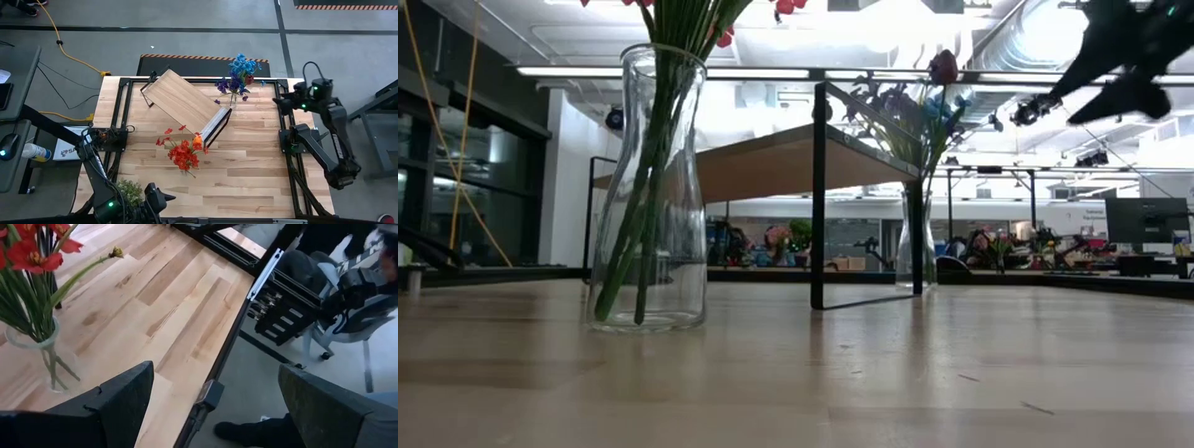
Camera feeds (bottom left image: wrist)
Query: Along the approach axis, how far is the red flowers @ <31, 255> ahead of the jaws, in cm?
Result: 5.7
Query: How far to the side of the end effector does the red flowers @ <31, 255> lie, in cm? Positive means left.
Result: +13.1
